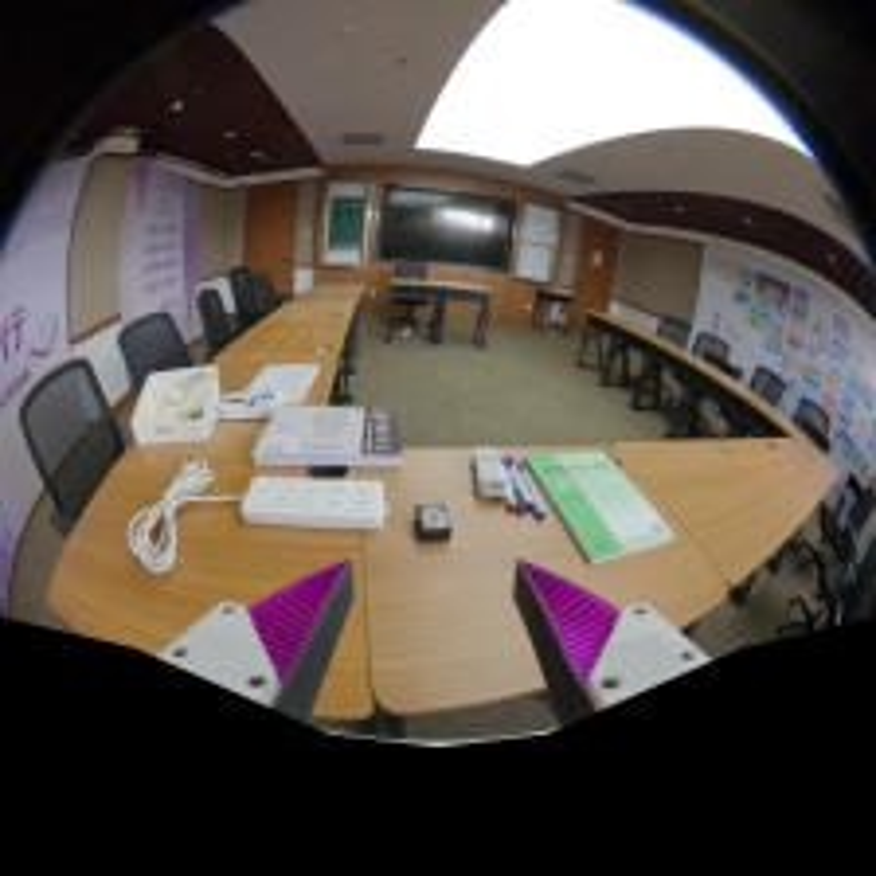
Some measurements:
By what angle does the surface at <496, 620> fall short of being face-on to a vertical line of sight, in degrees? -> 0
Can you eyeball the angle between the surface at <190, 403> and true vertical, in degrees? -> 67
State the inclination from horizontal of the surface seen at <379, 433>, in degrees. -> 1
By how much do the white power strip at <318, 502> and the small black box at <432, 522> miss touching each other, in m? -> 0.047
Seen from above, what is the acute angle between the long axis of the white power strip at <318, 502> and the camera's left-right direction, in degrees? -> 7
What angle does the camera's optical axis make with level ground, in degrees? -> 31
